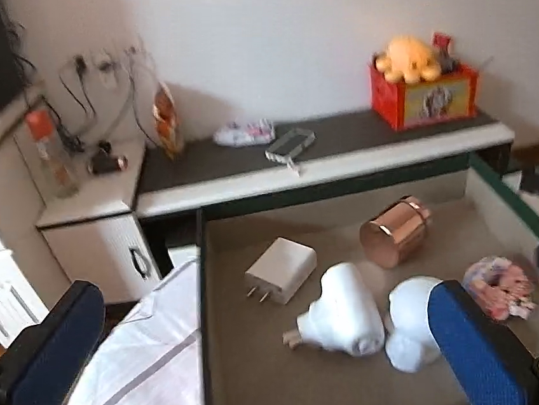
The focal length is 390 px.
Left or right: which way does the white square charger travel to reach the copper-coloured cylinder in this shot?
right
Looking at the white square charger, would the yellow plush have to come closer to the camera or go farther from it to end up there?
closer
Considering the gripper fingers open to 30 mm, is the white square charger too wide to fit between them? True or false?
True
left or right: which way does the white square charger go to reach the yellow plush?
right
Is the copper-coloured cylinder down or up from the low dark-topped cabinet at (335,147) as it appears in the image?
down
To be placed on the yellow plush, does the low dark-topped cabinet at (335,147) have to go down or up in the frame?
up
Toward the low dark-topped cabinet at (335,147): does the white square charger go closer to the camera or farther from the camera?
farther
